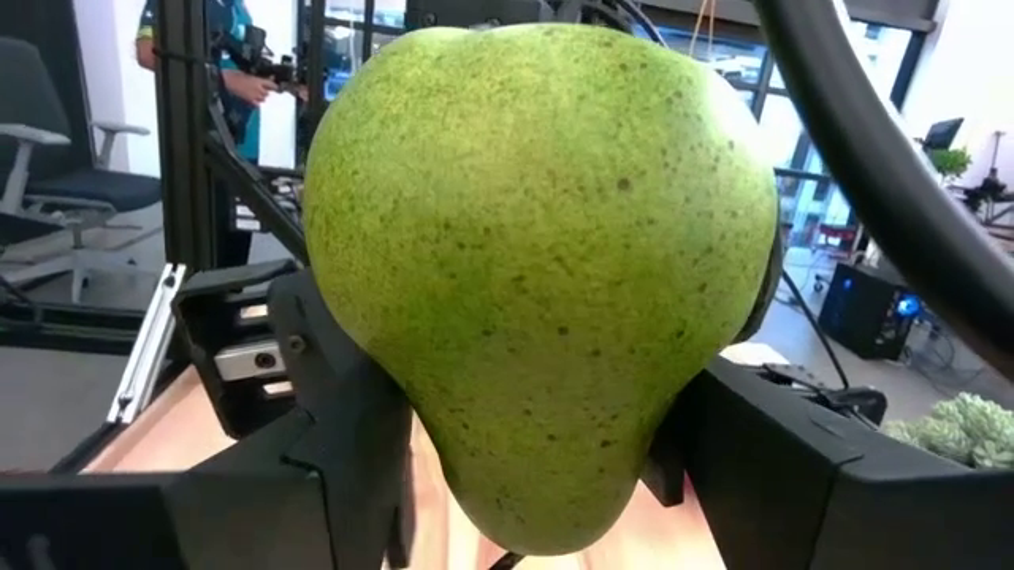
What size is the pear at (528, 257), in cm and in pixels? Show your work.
Real size ≈ 7.1 cm
Edge pixels: (322, 120), (699, 370)
Size in the image = sqrt((699 - 322)^2 + (370 - 120)^2) = 452 px
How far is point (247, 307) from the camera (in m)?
0.15
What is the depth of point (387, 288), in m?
0.08
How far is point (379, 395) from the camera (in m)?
0.08
